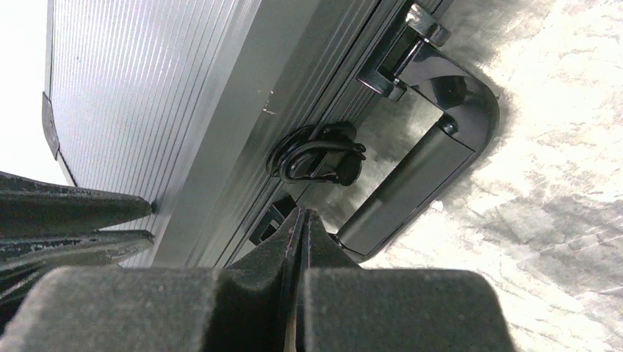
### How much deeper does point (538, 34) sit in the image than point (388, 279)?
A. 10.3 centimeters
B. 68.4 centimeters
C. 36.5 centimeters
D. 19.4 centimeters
A

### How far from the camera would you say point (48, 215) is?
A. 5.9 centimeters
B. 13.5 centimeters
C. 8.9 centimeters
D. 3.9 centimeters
B

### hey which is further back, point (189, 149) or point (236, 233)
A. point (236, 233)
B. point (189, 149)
A

